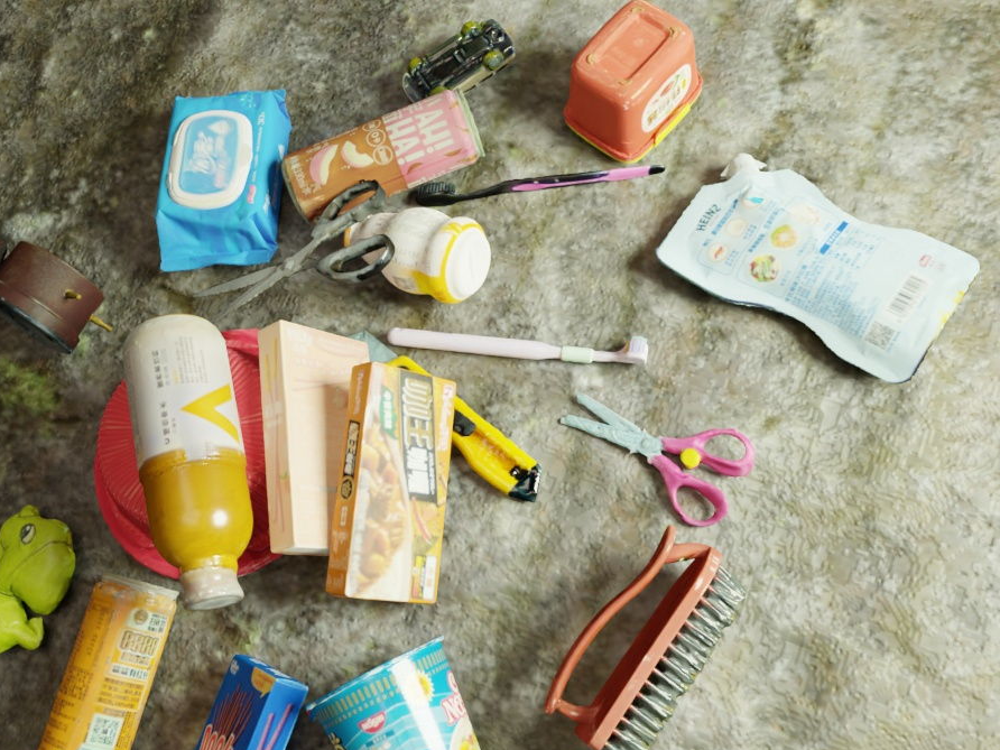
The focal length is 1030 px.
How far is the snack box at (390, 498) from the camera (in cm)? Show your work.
Edge pixels: (400, 368), (378, 600)
Actual size parallel to the image plane ≈ 15.6 cm
Size in the image = √((400 - 378)² + (600 - 368)²) = 233 px
Distance from the camera = focal length · actual size / size in the image = 1030 · 15.6 / 233 = 69.0 cm
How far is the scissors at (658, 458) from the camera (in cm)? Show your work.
Edge pixels: (561, 416), (723, 517)
Actual size parallel to the image plane ≈ 13.0 cm
Size in the image = √((723 - 561)² + (517 - 416)²) = 191 px
Distance from the camera = focal length · actual size / size in the image = 1030 · 13.0 / 191 = 70.1 cm
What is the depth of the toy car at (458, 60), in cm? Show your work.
Edge pixels: (407, 97), (506, 32)
Actual size parallel to the image plane ≈ 9.3 cm
Size in the image = √((506 - 407)² + (97 - 32)²) = 118 px
Distance from the camera = focal length · actual size / size in the image = 1030 · 9.3 / 118 = 81.2 cm
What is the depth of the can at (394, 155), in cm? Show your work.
Edge pixels: (290, 196), (475, 121)
Actual size parallel to the image plane ≈ 15.2 cm
Size in the image = √((475 - 290)² + (196 - 121)²) = 200 px
Distance from the camera = focal length · actual size / size in the image = 1030 · 15.2 / 200 = 78.3 cm
